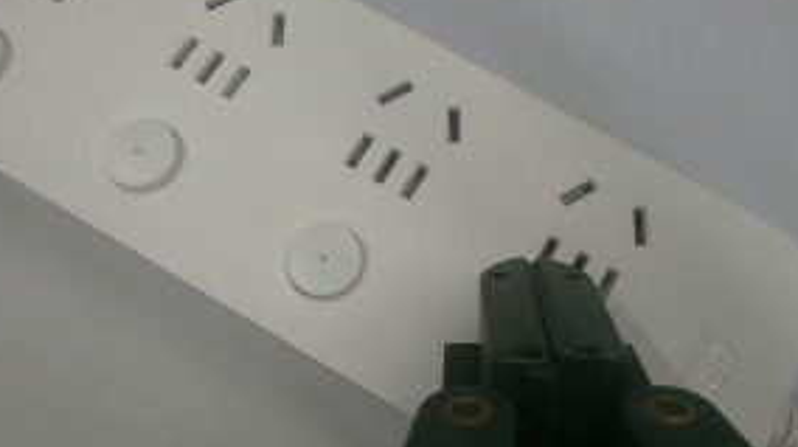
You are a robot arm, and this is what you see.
Question: Tell me the width of the round button at 324,254 in the real world. Report lengths in m.
Answer: 0.014

Question: Please report the distance between the lens and the power strip. Report lengths in m.
Answer: 0.120

